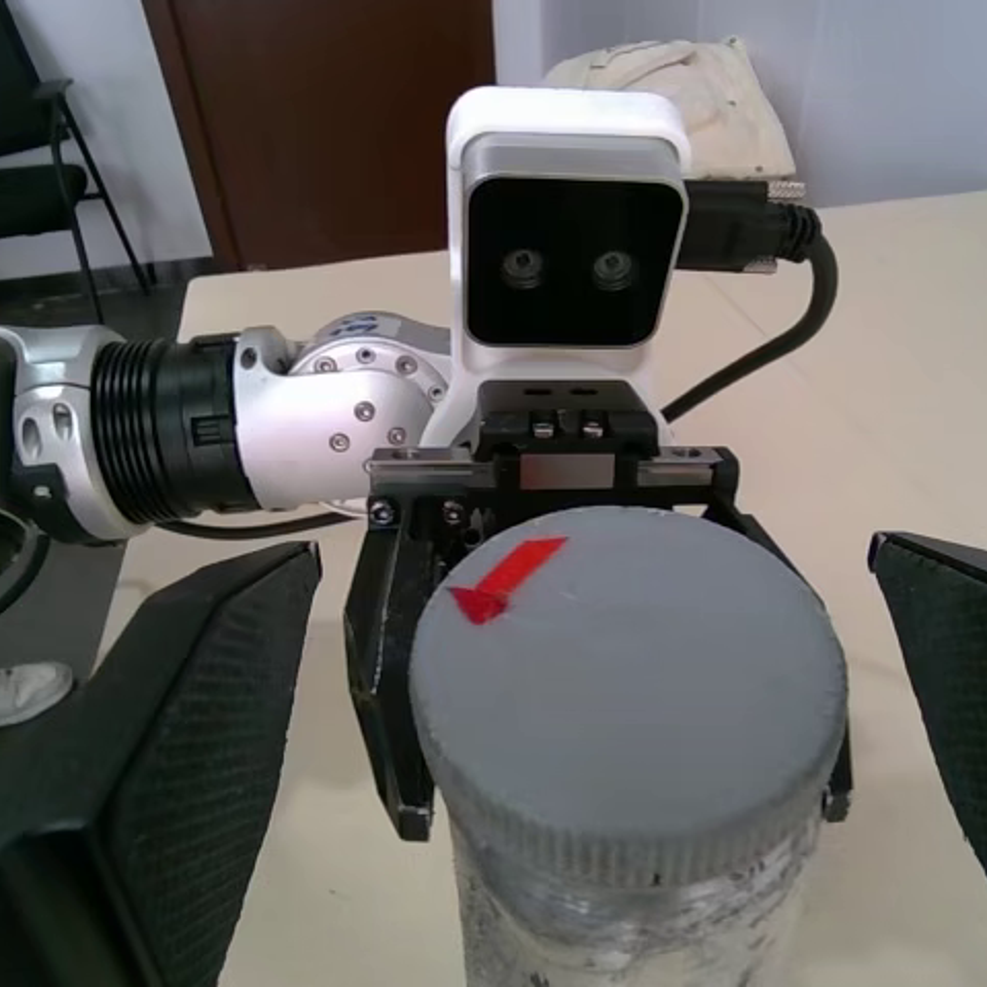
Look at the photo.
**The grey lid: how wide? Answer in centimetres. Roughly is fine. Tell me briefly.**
I'd say 5 centimetres.

